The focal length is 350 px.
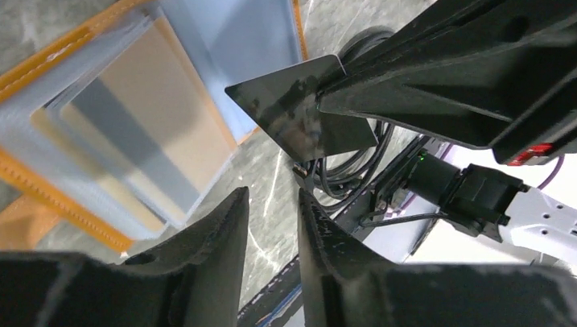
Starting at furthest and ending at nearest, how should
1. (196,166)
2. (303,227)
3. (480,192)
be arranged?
1. (480,192)
2. (196,166)
3. (303,227)

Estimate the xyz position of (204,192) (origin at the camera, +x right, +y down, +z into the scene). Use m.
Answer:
(-0.046, 0.016, 0.191)

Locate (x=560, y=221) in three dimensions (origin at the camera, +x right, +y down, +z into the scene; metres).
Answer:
(0.296, 0.063, 0.377)

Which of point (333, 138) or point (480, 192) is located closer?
point (333, 138)

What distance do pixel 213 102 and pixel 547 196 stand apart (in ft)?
1.342

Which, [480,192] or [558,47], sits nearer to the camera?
[558,47]

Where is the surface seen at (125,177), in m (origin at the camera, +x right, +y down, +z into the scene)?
(-0.070, 0.006, 0.149)

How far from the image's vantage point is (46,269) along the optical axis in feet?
0.109

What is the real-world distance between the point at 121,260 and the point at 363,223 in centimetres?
34.9

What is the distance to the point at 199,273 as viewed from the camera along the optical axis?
65 mm

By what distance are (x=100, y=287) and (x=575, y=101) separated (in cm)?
14.8

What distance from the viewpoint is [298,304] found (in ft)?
1.464

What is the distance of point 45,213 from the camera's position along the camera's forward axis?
14.7cm

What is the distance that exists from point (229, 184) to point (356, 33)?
0.146 metres

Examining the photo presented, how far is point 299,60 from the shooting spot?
0.690 ft

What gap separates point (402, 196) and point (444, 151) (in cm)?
13.1

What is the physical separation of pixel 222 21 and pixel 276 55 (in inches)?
1.69

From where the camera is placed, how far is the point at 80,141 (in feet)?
0.417

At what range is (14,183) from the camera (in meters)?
0.131

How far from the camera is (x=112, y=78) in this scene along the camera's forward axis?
123mm

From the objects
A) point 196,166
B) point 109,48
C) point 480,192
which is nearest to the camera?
point 109,48

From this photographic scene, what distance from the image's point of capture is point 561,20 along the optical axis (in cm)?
9.8

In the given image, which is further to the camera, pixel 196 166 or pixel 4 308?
pixel 196 166
